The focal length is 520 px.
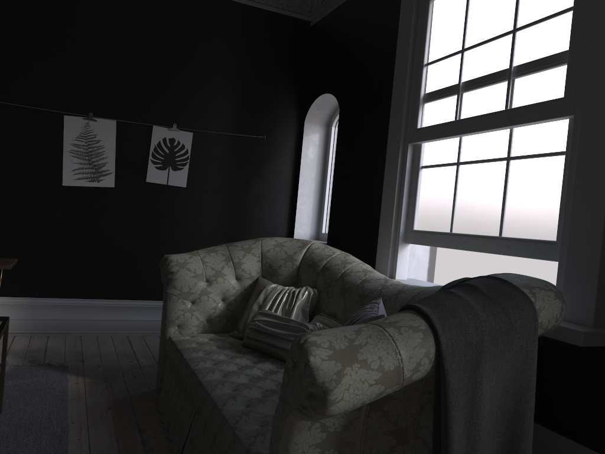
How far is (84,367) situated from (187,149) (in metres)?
2.41

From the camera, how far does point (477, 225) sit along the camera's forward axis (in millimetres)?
3200

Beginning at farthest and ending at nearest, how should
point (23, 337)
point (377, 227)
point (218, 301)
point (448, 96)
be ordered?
point (23, 337) → point (377, 227) → point (218, 301) → point (448, 96)

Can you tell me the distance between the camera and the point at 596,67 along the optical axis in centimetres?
242

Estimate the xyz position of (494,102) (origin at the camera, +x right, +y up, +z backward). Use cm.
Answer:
(113, 79, -307)

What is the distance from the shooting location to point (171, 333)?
11.7ft

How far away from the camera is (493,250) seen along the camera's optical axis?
3032mm

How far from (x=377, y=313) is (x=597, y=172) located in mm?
1197

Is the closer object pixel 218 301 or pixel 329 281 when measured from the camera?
pixel 329 281

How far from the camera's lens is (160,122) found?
5.29 m

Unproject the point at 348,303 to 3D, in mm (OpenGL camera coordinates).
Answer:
(283, -408, -3235)

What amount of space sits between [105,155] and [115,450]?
3.21 metres

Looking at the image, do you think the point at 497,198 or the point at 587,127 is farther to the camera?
the point at 497,198

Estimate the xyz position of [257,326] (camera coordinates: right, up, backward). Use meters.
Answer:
(-0.27, -0.54, -3.18)

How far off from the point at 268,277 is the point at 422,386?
2.22m

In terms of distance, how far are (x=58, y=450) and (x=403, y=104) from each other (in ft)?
10.1

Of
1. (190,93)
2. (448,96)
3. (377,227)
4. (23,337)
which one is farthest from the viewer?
(190,93)

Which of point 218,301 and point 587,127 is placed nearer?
point 587,127

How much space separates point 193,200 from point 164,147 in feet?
1.98

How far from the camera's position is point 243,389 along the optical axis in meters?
2.46

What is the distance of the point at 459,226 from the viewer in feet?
11.0

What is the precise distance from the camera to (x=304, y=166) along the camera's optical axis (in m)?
5.86

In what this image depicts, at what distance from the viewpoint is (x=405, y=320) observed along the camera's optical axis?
1.52m
